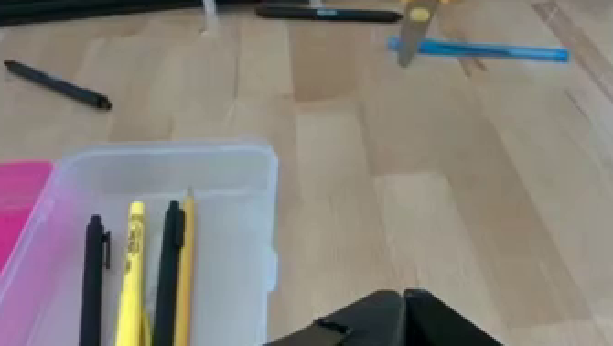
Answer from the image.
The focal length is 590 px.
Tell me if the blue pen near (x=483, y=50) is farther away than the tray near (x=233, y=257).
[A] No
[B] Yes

[B]

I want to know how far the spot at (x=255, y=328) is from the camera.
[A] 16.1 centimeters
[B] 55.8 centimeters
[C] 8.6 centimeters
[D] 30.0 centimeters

[D]

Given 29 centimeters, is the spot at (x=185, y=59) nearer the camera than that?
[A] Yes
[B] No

[B]

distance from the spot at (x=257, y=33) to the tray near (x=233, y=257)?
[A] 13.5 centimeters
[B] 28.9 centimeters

[B]

